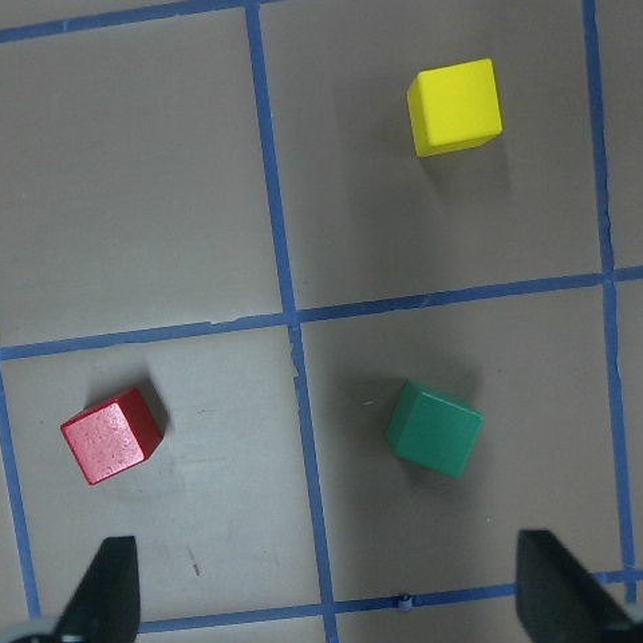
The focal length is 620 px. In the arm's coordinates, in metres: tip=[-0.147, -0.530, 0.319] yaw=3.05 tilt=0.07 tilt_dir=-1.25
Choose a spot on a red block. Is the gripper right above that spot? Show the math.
Red block: at (114, 436)
Where the gripper would land: (305, 375)
Offset right in the image: about -0.138 m
Offset up in the image: about -0.035 m
Image right, in the arm's axes = (cos(yaw), sin(yaw)) = (cos(3.05), sin(3.05)) = (-0.996, 0.091)
Image up, in the arm's axes = (-sin(yaw), cos(yaw)) = (-0.091, -0.996)
Move = offset right * image right + offset up * image up = -0.138 * (-0.996, 0.091) + (-0.035) * (-0.091, -0.996) = (0.141, 0.022) m
Goal = tip + move = (-0.147, -0.530) + (0.141, 0.022) = (-0.006, -0.508) m
Length of the move = sqrt(0.141^2 + 0.022^2) = 0.143 m
Lined up (within 0.02 m)? 0.143 >= 0.02, so no
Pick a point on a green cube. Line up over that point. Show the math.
Green cube: at (433, 432)
Where the gripper would land: (305, 375)
Offset right in the image: about 0.087 m
Offset up in the image: about -0.034 m
Image right, in the arm's axes = (cos(yaw), sin(yaw)) = (cos(3.05), sin(3.05)) = (-0.996, 0.091)
Image up, in the arm's axes = (-sin(yaw), cos(yaw)) = (-0.091, -0.996)
Move = offset right * image right + offset up * image up = 0.087 * (-0.996, 0.091) + (-0.034) * (-0.091, -0.996) = (-0.084, 0.042) m
Goal = tip + move = (-0.147, -0.530) + (-0.084, 0.042) = (-0.231, -0.488) m
Length of the move = sqrt((-0.084)^2 + 0.042^2) = 0.094 m
Lined up before moving (within 0.02 m)? 0.094 >= 0.02, so no
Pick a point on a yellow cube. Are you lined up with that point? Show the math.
Yellow cube: at (453, 103)
Where the gripper would land: (305, 375)
Offset right in the image: about 0.101 m
Offset up in the image: about 0.189 m
Image right, in the arm's axes = (cos(yaw), sin(yaw)) = (cos(3.05), sin(3.05)) = (-0.996, 0.091)
Image up, in the arm's axes = (-sin(yaw), cos(yaw)) = (-0.091, -0.996)
Move = offset right * image right + offset up * image up = 0.101 * (-0.996, 0.091) + 0.189 * (-0.091, -0.996) = (-0.118, -0.179) m
Goal = tip + move = (-0.147, -0.530) + (-0.118, -0.179) = (-0.265, -0.709) m
Length of the move = sqrt((-0.118)^2 + (-0.179)^2) = 0.214 m
Lined up (within 0.02 m)? 0.214 >= 0.02, so no
